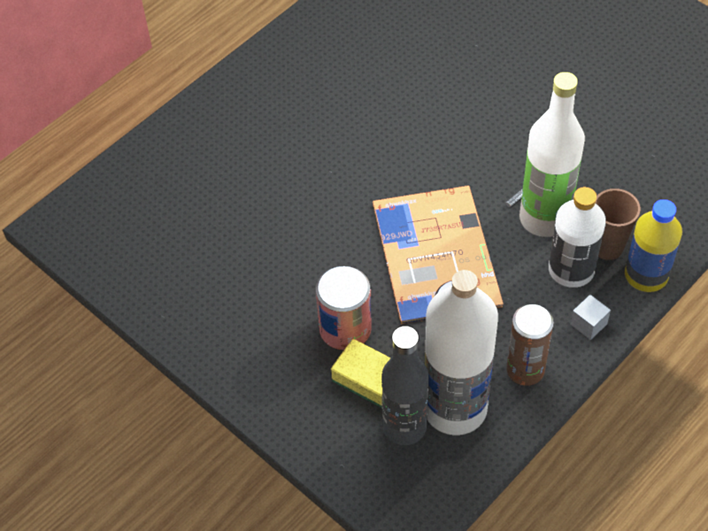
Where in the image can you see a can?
(343, 306)

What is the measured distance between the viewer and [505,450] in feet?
5.855

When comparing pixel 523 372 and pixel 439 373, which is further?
pixel 523 372

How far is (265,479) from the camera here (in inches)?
98.05

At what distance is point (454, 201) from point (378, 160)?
5.72 inches

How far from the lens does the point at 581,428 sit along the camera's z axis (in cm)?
253.2

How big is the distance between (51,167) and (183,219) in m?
1.009

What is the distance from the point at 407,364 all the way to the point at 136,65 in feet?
5.469

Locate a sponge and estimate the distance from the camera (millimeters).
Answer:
(360, 371), 1819 millimeters

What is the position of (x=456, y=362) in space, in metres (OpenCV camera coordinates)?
(0.126, 0.120, 1.640)

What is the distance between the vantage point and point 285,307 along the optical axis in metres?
1.923

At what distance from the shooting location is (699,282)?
2712mm

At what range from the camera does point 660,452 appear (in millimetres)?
2499

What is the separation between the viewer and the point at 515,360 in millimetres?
1793

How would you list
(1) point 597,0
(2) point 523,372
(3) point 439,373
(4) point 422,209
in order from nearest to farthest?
(3) point 439,373 < (2) point 523,372 < (4) point 422,209 < (1) point 597,0

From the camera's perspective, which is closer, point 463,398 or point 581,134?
point 463,398

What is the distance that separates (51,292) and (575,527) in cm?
115.7

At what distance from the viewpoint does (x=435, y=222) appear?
1.990 m

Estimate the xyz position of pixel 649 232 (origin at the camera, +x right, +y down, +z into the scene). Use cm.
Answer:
(40.6, -4.6, 182.8)
